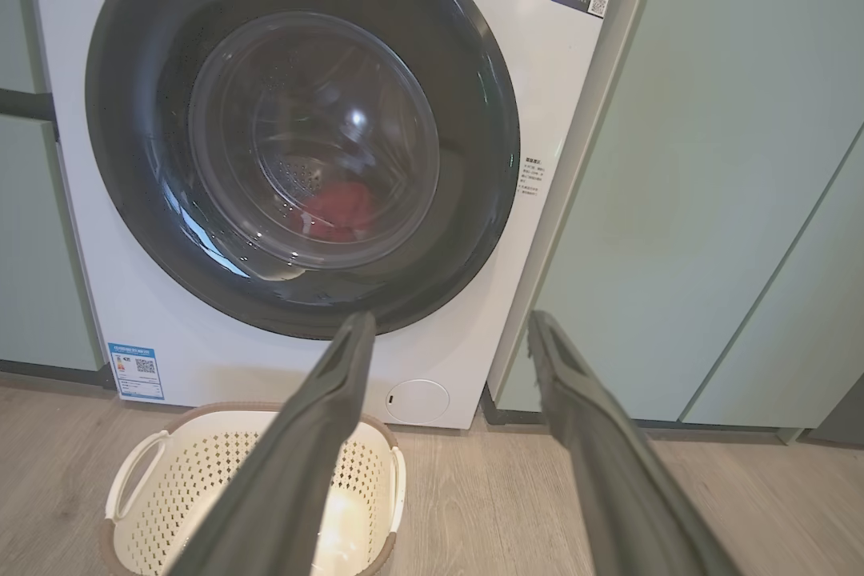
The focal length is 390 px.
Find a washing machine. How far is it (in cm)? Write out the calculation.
Position in the image: (310, 141)
Edge pixels: (71, 214), (539, 214)
Size in pixels = 539 − 71 = 468 px
True size ≈ 62.3 cm
Depth = focal length × true size / size in pixels = 390 × 62.3 / 468 = 51.9 cm
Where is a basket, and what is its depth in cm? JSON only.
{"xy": [203, 445], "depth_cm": 54.3}
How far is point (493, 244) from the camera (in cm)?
52.2
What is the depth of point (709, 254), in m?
0.636
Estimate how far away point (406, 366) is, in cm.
66.9
